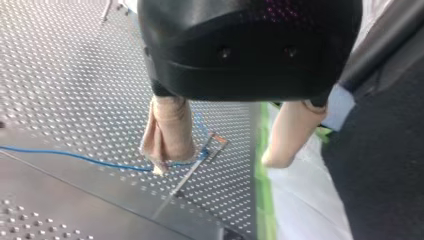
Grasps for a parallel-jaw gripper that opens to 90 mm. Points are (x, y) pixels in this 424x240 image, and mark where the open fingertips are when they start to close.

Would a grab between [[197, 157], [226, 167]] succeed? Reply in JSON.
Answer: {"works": false, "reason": "misses"}

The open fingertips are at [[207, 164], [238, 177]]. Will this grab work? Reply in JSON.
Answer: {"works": false, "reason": "misses"}

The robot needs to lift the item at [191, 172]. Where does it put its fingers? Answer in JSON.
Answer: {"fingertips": [[197, 145], [225, 156]]}

